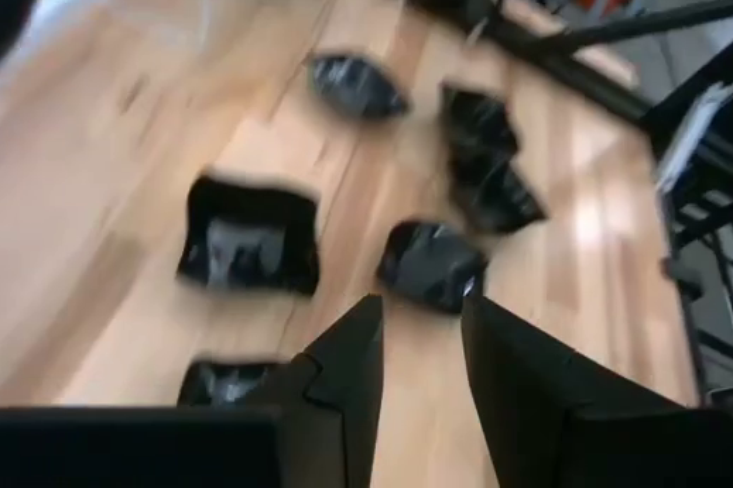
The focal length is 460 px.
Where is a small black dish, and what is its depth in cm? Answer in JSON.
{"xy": [432, 264], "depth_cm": 36.7}
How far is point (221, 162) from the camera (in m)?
0.37
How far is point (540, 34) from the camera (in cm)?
65.4
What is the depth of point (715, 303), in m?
2.10
